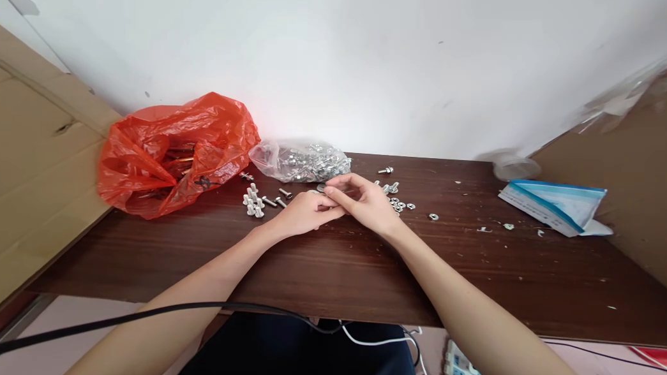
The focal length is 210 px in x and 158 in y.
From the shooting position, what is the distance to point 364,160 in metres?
0.479

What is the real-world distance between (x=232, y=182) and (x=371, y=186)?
24.4cm

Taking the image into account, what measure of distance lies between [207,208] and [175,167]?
148 mm

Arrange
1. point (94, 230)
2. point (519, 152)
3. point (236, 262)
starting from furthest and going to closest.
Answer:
point (519, 152) > point (94, 230) > point (236, 262)

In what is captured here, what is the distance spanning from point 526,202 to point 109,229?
67.6 centimetres

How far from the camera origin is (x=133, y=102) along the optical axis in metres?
0.337

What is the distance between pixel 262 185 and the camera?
36.6 cm

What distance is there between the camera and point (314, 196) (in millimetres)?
282

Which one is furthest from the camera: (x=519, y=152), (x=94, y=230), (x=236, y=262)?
(x=519, y=152)

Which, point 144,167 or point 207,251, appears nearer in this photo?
point 207,251

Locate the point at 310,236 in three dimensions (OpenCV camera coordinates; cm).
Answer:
(-3.6, 9.6, 30.5)

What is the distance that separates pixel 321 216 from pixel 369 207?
6.4 cm

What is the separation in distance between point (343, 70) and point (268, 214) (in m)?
0.388

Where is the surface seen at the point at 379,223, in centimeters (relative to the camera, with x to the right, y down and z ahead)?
(5.4, 5.8, 26.5)

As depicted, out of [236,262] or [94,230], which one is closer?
[236,262]

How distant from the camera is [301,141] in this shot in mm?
435

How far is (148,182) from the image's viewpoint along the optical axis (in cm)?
28.2

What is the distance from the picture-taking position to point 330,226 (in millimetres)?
324

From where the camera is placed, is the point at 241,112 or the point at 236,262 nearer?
the point at 236,262

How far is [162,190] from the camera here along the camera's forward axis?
317 millimetres

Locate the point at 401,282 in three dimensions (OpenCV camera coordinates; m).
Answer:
(0.082, 0.158, 0.284)

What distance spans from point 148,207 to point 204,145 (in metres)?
0.160

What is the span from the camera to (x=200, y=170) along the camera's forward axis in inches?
11.73
